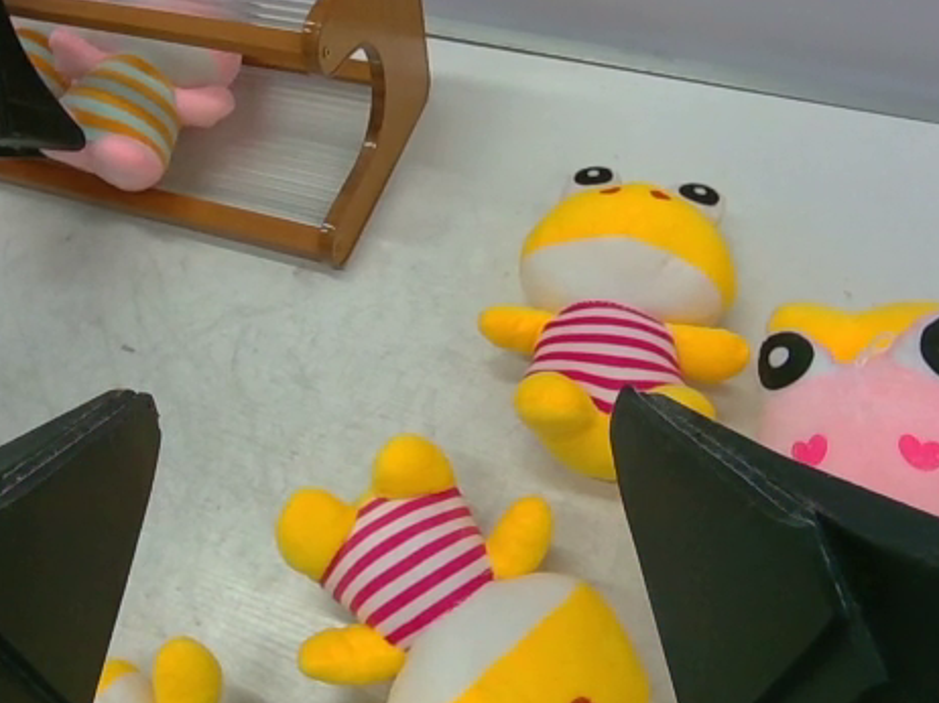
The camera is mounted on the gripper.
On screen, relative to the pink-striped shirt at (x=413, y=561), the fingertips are higher.
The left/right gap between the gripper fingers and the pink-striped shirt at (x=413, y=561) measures 17 mm to the right.
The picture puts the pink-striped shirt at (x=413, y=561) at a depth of 371 mm.
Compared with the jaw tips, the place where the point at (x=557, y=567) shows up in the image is lower.
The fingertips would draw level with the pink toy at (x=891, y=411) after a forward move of 84 mm.
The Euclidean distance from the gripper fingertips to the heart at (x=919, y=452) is 261 mm.
